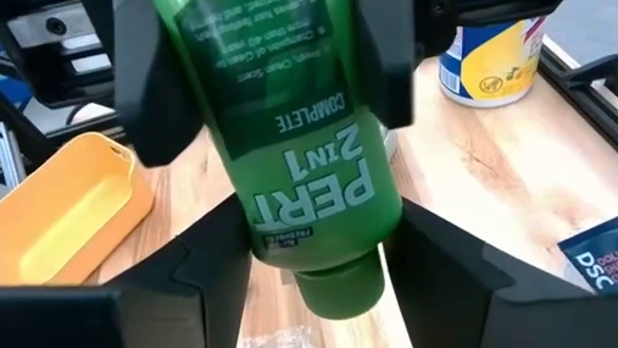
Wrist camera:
[request] For the blue packet at [603, 253] to come late in a sideways sweep across the picture, which side should the sweep start on, right or left?
[A] left
[B] right
[reply] [A]
[request] Which way should the wrist camera pan, right or left, to bring the blue packet at [603, 253] to the middle of the image?
[A] left
[B] right
[reply] [B]
